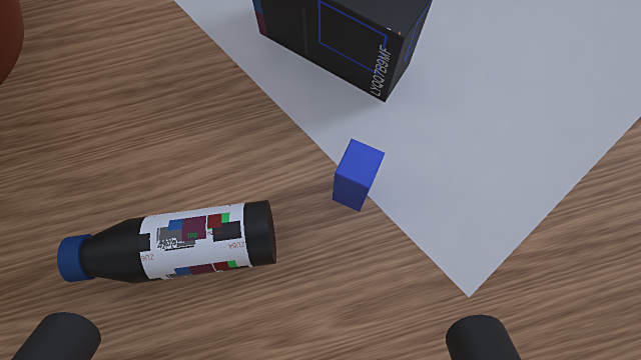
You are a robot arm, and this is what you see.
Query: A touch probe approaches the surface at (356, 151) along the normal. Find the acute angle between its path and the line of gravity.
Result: approx. 0 degrees
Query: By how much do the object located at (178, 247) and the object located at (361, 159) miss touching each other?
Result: approx. 4.4 cm
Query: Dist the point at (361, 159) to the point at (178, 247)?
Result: approx. 12.4 cm
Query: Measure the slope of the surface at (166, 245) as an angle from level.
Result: approx. 9 degrees
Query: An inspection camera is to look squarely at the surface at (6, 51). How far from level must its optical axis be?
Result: approx. 22 degrees
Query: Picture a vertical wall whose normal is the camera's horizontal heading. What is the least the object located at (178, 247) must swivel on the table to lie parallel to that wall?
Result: approx. 8 degrees
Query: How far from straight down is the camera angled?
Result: approx. 16 degrees
